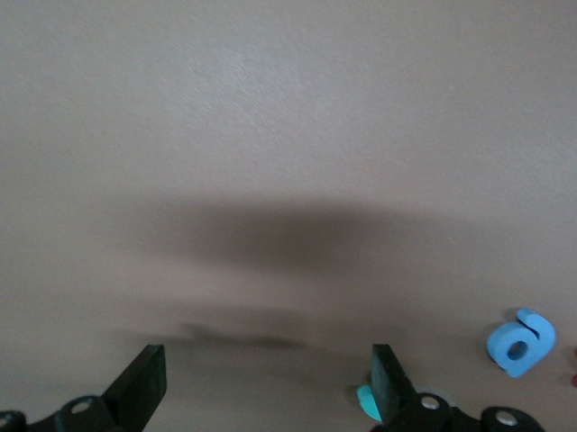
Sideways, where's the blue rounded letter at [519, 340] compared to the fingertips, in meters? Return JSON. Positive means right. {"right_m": 0.127}
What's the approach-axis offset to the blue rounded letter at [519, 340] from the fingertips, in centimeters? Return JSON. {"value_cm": 1.3}
